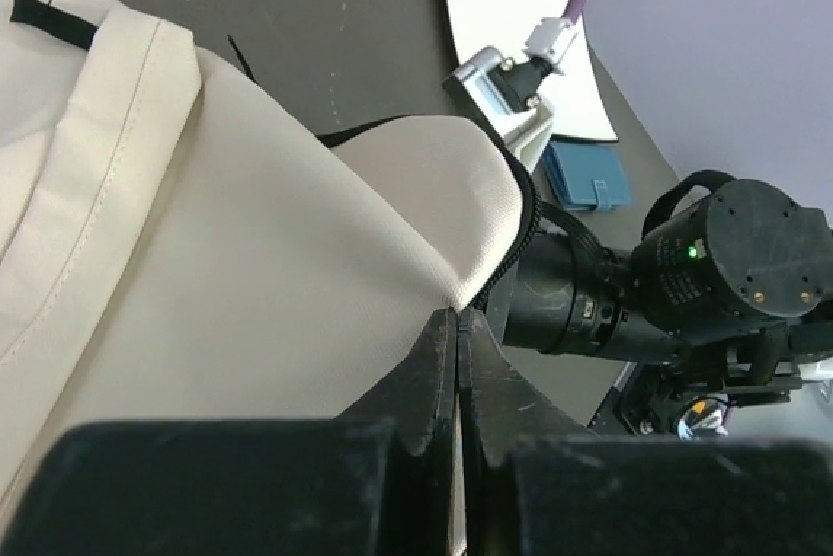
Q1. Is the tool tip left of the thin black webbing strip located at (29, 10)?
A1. No

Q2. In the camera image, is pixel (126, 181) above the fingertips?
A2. Yes.

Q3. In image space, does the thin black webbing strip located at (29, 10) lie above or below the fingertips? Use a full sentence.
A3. In the photo, the thin black webbing strip located at (29, 10) is above the fingertips.

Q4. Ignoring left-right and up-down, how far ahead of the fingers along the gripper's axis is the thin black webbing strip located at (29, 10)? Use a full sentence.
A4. The along-axis distance from the fingertips to the thin black webbing strip located at (29, 10) works out to 192 millimeters.

